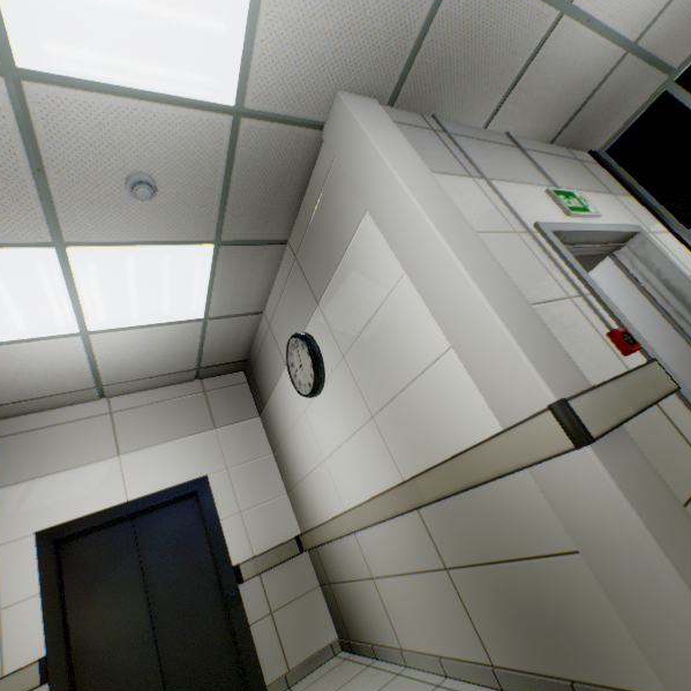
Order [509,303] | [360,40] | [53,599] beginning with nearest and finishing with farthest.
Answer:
1. [509,303]
2. [360,40]
3. [53,599]

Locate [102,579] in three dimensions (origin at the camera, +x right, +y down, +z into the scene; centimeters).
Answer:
(-224, 216, 334)

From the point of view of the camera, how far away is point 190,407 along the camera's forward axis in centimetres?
441

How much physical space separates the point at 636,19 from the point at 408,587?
4.41 meters

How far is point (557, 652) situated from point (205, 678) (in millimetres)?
3179

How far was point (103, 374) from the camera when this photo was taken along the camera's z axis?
3.69 m

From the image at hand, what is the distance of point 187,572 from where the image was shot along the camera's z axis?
11.9 ft

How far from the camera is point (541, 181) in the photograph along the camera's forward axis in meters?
2.90

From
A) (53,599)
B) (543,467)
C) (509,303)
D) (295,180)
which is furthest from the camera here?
(53,599)

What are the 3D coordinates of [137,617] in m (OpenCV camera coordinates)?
(-1.89, 2.48, 3.30)

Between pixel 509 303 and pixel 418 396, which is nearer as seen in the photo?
pixel 509 303

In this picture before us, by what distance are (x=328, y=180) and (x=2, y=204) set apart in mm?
1871

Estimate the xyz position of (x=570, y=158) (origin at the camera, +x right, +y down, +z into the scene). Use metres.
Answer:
(2.16, -1.79, 3.60)

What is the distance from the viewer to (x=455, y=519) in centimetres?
205

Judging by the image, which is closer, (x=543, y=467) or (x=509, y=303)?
(x=543, y=467)

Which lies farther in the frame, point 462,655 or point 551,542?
point 462,655

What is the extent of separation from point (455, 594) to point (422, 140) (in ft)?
9.25

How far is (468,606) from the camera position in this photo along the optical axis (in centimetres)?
206

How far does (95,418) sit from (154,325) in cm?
144

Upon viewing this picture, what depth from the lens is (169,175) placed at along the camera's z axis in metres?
2.27

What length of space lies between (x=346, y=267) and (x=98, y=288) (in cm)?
188

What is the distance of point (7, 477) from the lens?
3403mm

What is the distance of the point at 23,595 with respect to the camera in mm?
3026
